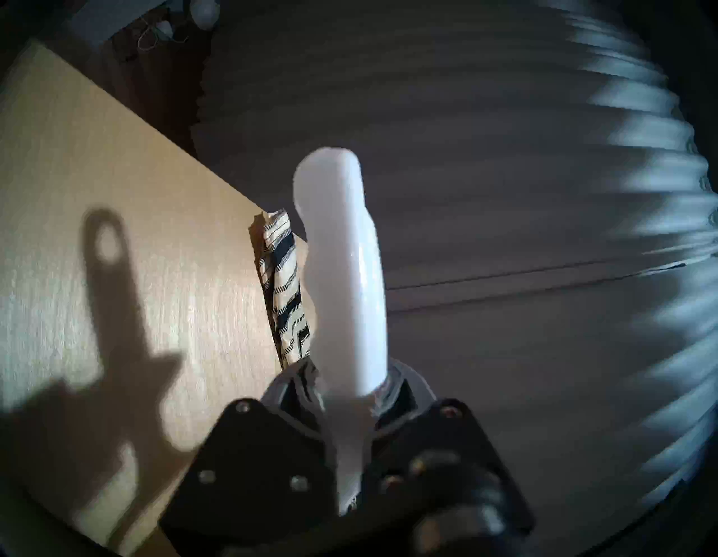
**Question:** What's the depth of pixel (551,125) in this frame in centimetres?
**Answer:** 100.8

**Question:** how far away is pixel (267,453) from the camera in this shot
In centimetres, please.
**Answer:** 6.2

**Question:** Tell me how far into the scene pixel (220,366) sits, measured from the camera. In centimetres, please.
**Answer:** 16.9

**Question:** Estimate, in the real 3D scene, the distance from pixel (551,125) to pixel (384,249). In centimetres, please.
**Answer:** 89.8

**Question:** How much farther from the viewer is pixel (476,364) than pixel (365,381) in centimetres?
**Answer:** 87.2

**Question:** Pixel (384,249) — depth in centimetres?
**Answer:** 103.2

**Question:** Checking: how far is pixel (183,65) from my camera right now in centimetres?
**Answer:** 111.1

